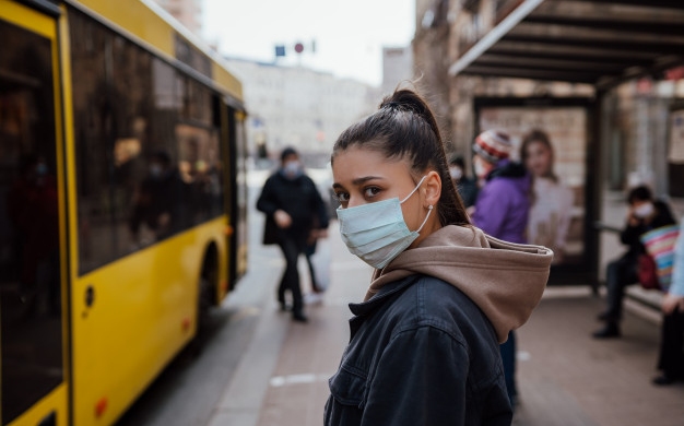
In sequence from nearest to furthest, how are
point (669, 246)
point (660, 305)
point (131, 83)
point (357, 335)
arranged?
point (357, 335) < point (131, 83) < point (669, 246) < point (660, 305)

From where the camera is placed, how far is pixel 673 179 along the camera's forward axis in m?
7.92

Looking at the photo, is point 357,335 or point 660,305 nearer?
point 357,335

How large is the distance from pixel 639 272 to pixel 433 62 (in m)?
27.3

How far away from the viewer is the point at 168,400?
18.1 ft

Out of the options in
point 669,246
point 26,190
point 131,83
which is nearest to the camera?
point 26,190

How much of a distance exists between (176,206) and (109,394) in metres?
2.19

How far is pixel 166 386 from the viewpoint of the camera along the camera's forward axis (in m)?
5.91

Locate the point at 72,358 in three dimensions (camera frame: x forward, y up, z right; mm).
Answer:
(3408, -745, -1375)

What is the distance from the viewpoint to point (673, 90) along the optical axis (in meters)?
7.31

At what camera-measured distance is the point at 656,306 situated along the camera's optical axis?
7133 mm

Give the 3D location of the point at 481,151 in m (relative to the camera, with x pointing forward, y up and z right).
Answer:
(4.64, 0.43, 0.97)

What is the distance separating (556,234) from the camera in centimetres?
844

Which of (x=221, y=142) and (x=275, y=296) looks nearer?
(x=221, y=142)

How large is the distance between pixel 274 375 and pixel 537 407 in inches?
89.2

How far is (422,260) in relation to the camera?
4.86 feet

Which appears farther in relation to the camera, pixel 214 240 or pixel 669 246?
pixel 214 240

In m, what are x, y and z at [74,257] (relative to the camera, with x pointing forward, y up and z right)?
(3.47, -0.23, -1.39)

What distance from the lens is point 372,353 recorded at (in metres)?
1.45

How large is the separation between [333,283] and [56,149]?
741 centimetres

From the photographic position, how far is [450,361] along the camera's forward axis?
1.30 metres

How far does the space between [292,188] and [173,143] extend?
8.30 feet

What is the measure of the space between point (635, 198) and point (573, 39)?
5.41 feet
